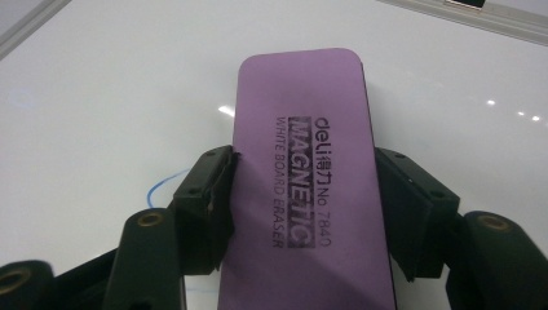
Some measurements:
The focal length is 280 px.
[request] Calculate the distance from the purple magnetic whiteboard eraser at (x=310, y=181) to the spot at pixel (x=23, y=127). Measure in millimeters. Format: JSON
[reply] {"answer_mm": 171}
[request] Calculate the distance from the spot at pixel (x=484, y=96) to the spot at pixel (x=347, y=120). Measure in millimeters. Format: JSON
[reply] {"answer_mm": 87}
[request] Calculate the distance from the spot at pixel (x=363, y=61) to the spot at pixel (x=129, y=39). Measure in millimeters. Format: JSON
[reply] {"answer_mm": 142}
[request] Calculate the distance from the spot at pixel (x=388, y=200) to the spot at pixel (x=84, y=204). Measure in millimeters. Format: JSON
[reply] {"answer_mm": 134}
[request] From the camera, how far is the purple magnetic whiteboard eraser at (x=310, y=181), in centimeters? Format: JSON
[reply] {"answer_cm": 8.2}
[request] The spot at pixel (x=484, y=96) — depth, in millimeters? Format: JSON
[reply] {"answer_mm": 130}
